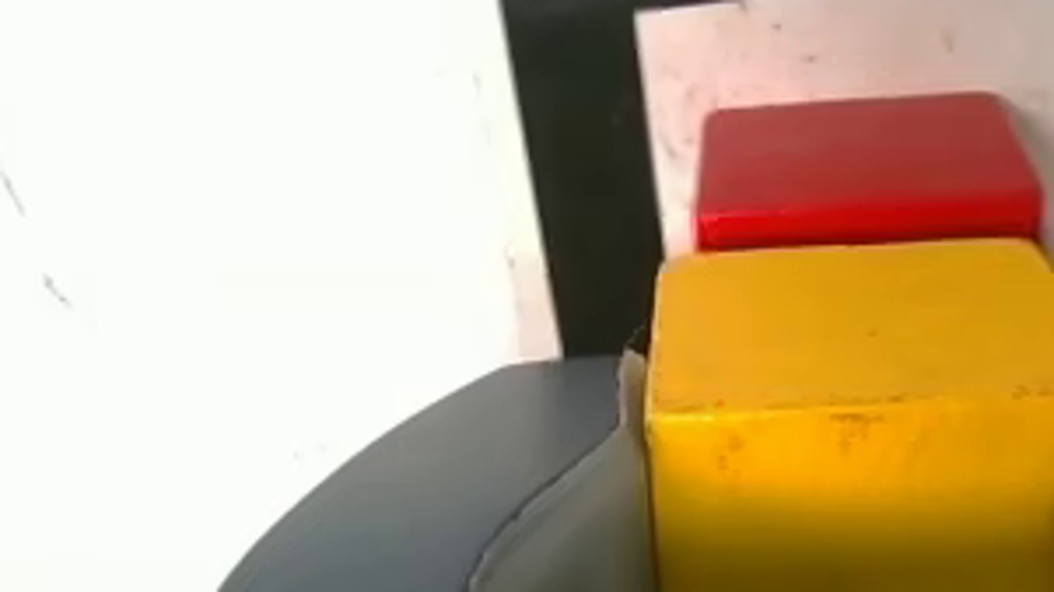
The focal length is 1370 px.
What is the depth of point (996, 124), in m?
0.174
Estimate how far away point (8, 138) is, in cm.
19.9
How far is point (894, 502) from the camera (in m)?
0.115
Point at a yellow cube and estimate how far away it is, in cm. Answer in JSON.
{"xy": [884, 425], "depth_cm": 11.3}
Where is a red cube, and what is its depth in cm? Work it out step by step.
Pixel: (898, 166)
Endpoints: (703, 176), (1032, 165)
Size in the image = √((1032 - 703)² + (176 - 165)²) = 329 px
Actual size ≈ 3.9 cm
Distance = focal length · actual size / size in the image = 1370 · 3.9 / 329 = 16.2 cm
